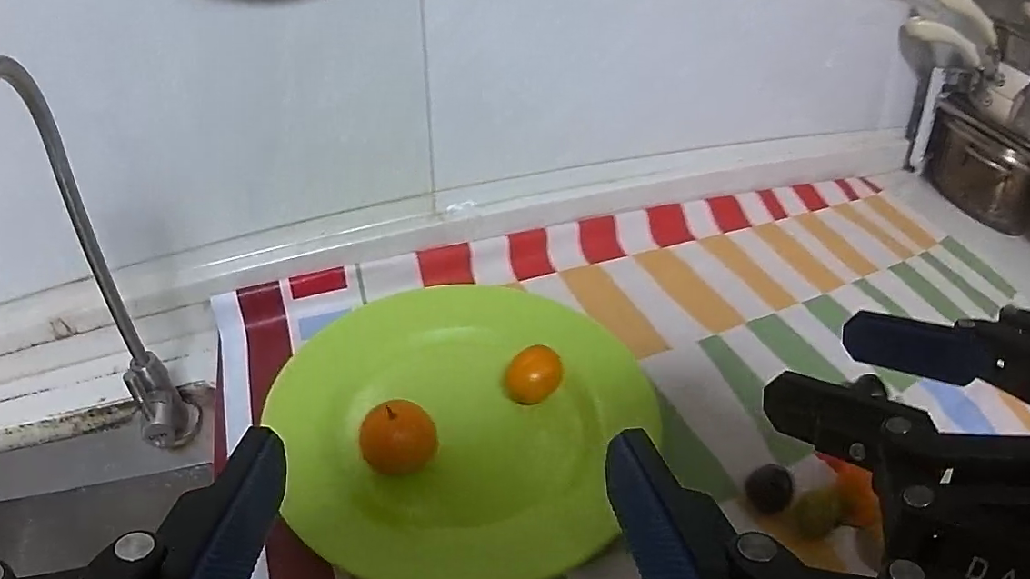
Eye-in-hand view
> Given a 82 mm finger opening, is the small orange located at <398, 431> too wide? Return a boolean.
False
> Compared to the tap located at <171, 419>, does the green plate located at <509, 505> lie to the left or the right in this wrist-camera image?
Right
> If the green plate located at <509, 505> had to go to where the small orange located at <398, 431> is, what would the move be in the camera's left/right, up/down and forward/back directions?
Left by 55 mm, then up by 39 mm, then forward by 5 mm
